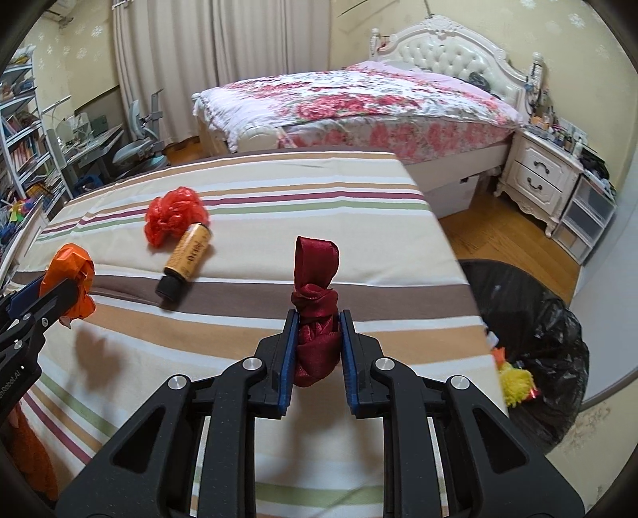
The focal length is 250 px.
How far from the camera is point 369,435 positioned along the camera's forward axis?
0.105 m

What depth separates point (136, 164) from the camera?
1679 mm

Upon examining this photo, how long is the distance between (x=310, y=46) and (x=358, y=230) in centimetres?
315.4

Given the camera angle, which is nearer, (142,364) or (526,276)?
(142,364)

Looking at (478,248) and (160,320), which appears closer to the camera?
(160,320)

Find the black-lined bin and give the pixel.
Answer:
(538, 339)

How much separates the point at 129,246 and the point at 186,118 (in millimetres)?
2690

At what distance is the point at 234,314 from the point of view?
0.161 meters

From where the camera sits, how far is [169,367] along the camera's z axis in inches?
5.16

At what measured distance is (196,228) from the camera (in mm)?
187

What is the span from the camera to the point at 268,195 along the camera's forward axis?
26.3 cm

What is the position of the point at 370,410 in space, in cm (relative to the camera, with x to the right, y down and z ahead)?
(1.5, 4.7, 6.4)

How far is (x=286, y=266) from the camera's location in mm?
189

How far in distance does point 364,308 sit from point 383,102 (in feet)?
2.375

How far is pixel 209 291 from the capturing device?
0.575 ft

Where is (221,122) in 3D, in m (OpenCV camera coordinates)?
(-0.288, -0.396, 0.601)

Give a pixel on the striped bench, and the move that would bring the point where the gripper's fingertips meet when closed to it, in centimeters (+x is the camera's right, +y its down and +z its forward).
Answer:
(239,319), offset (-5.6, 0.6, 3.0)

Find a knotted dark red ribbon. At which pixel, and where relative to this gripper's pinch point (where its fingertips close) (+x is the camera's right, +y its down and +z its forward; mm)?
(315, 319), offset (-3, -8, -20)

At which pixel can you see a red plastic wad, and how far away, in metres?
[174, 217], 0.194 metres

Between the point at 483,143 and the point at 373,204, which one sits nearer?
the point at 373,204

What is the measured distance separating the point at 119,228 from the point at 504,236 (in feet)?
5.186
